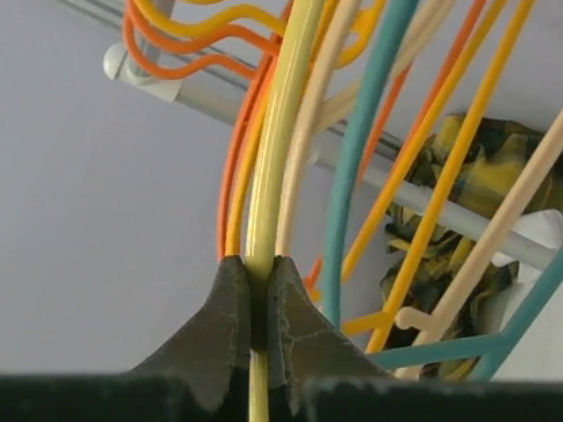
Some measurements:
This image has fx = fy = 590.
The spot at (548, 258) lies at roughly 57 cm from the camera.
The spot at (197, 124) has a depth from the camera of 90 cm.
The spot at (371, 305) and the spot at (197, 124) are 41 cm apart.
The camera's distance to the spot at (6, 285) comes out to 81 cm.
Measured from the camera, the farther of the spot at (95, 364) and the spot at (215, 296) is the spot at (95, 364).
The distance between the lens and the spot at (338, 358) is 8 cm.
